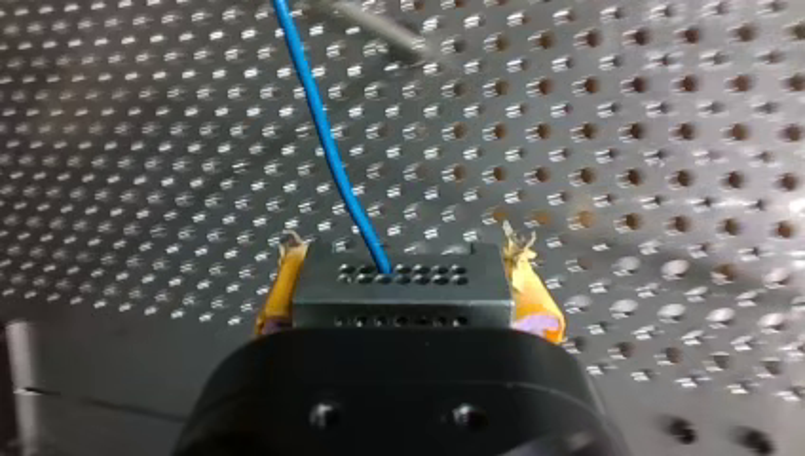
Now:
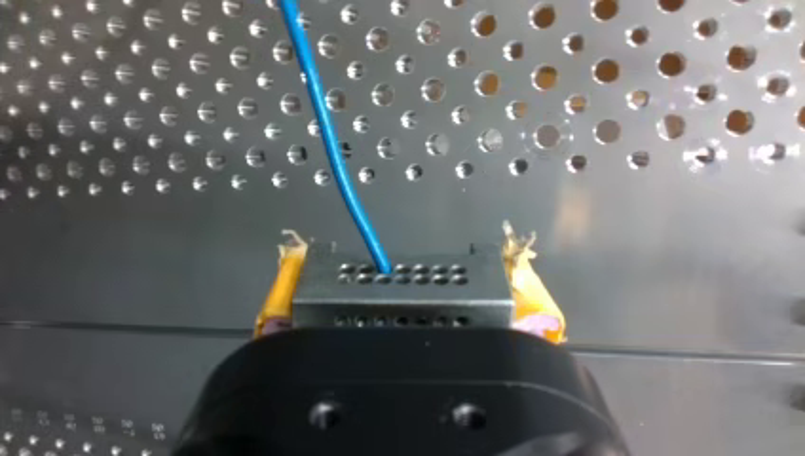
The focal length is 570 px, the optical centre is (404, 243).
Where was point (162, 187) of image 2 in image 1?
[205, 320]
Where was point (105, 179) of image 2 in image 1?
[160, 307]
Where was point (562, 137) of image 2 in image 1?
hidden
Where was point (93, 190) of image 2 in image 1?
[149, 312]
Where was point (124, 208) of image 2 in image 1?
[172, 330]
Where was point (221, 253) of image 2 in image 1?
hidden
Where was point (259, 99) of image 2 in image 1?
hidden
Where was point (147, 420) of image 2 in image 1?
out of view
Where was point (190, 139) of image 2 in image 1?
[232, 290]
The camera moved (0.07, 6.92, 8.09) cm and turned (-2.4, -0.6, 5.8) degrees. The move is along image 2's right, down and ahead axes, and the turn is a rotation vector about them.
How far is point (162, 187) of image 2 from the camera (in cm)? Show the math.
Same point in image 1: (205, 320)
Lens distortion: small
Without the rotation = (205, 320) rotated by (2.4, 0.6, -5.8) degrees = (220, 315)
Shift in y = 315 - 187 = 128 px
Pixels from centre = 315 - 243 = 72 px
Depth = (focal length * move down - pixels from centre * move ahead) / shift = (570 * 6.92 - 72 * 8.09) / 128 = (3944.4 - 582.48) / 128 = 3361.92 / 128 = 26.3 cm
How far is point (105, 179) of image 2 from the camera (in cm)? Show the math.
Same point in image 1: (160, 307)
Lens distortion: small
Without the rotation = (160, 307) rotated by (2.4, 0.6, -5.8) degrees = (175, 307)
Shift in y = 307 - 179 = 128 px
Pixels from centre = 307 - 243 = 64 px
Depth = (focal length * move down - pixels from centre * move ahead) / shift = (570 * 6.92 - 64 * 8.09) / 128 = (3944.4 - 517.76) / 128 = 3426.64 / 128 = 26.8 cm
